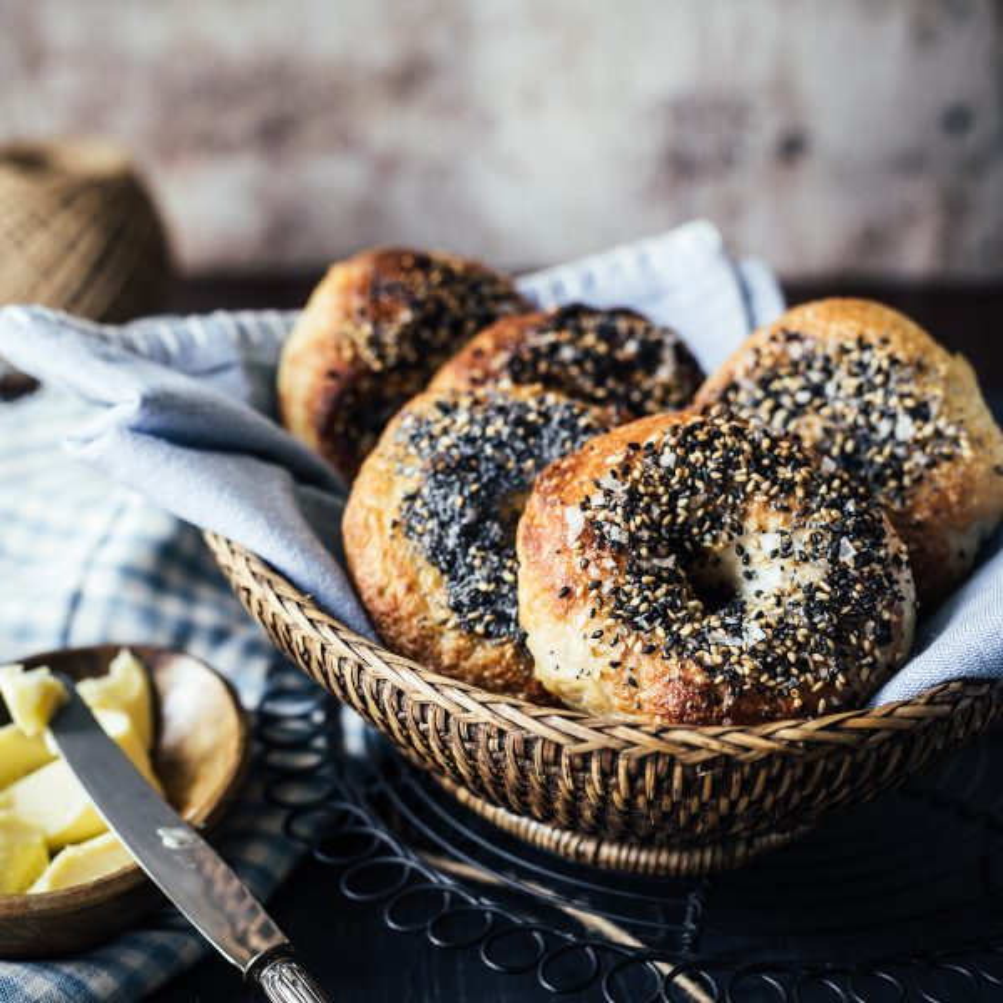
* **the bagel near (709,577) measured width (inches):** 4.0
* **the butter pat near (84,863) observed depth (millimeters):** 451
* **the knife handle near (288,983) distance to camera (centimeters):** 42.0
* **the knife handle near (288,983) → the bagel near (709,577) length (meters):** 0.149
